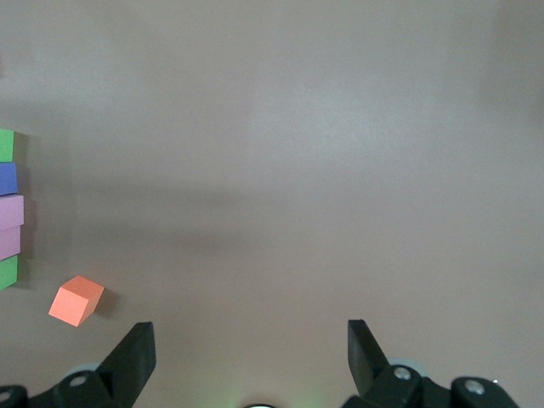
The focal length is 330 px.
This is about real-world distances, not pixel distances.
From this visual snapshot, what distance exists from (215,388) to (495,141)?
768mm

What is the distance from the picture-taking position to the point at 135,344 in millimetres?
134

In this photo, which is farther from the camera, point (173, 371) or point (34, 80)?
point (173, 371)

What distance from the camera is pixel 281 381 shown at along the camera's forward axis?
28.19 inches

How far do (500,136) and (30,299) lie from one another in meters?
1.004

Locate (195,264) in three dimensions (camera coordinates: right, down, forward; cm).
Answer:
(-16.2, 12.2, 67.3)

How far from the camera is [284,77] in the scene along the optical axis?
1.982 feet

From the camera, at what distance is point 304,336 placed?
0.696 meters

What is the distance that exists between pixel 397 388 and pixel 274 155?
1.818 ft

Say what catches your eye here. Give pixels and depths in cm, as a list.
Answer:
- column (10, 226): 63.3 cm
- orange cube (77, 301): 62.9 cm

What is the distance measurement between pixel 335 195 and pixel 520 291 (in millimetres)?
435

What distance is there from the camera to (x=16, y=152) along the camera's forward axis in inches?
25.13

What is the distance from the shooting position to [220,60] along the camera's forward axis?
0.601m

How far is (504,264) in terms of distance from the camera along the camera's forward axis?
25.89 inches

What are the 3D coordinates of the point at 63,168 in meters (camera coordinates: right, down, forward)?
(-0.415, -0.072, 0.642)

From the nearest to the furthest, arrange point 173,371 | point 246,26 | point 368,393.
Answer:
point 368,393, point 246,26, point 173,371

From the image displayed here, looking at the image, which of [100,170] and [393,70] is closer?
[393,70]

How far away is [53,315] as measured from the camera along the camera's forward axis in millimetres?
637
